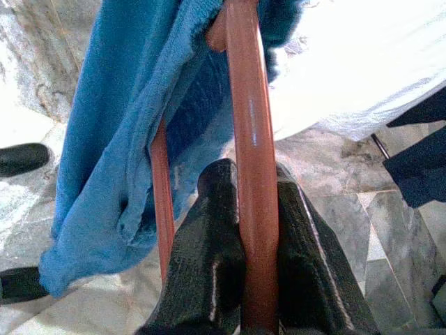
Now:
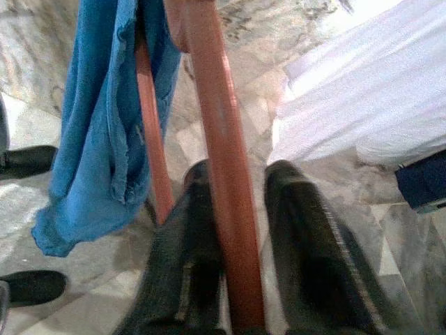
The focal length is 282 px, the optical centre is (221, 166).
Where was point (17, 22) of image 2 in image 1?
out of view
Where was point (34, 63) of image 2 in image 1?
[18, 62]
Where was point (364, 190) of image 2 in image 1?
[350, 179]
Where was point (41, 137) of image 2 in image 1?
[28, 134]
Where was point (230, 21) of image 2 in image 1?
hidden
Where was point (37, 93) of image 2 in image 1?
[22, 91]
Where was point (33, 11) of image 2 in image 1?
[15, 9]
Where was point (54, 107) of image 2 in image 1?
[40, 104]
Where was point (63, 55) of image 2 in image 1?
[47, 53]
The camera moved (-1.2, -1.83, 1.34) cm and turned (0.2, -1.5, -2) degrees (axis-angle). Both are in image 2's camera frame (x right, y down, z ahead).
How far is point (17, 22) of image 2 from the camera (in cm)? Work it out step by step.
Match in image 1: out of view, so can't triangulate
Estimated depth ≈ 74.0 cm
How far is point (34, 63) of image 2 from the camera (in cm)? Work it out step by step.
Match in image 1: (18, 62)
Lens distortion: small
With the camera's turn undone = (18, 62) rotated by (-0.2, 1.5, 2) degrees = (33, 58)
Disparity in y = 58 − 63 = -5 px, too small to triangulate
Estimated depth ≈ 72.4 cm
